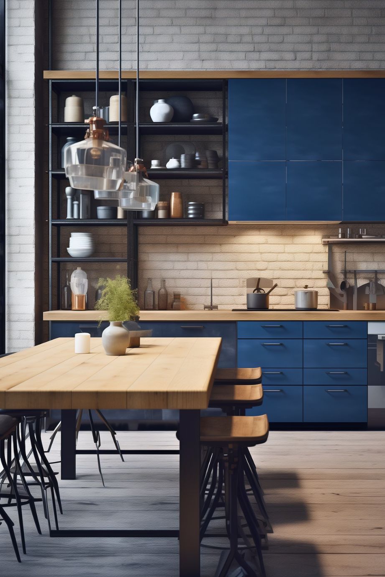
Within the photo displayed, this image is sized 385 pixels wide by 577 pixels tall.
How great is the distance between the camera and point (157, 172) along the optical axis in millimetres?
5706

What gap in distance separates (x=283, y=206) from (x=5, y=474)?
3.34 metres

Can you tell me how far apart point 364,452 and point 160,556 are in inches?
89.8

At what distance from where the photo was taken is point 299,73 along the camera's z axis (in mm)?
5656

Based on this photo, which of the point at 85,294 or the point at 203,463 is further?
the point at 85,294

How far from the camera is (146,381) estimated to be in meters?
2.61

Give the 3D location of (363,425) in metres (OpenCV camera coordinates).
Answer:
(1.47, 1.17, 5.52)

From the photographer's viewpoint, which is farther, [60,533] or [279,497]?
[279,497]

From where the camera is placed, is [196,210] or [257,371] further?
[196,210]

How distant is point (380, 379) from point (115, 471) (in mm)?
2431

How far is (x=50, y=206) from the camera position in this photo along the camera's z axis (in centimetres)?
575

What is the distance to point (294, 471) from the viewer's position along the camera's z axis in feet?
14.2

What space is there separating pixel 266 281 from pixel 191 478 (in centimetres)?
361

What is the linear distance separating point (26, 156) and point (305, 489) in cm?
372

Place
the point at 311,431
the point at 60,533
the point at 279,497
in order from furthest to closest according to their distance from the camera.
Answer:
the point at 311,431
the point at 279,497
the point at 60,533

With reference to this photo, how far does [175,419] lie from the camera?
576 centimetres

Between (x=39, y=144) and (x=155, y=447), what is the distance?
2.92m

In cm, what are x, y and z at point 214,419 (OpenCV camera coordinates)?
(10, 62, 305)

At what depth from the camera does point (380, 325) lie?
17.9 feet

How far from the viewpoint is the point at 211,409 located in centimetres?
454

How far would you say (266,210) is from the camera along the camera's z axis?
5.73m

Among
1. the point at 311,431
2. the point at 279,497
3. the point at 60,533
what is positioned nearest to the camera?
the point at 60,533

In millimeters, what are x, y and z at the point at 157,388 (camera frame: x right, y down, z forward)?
(-132, 379, 2454)
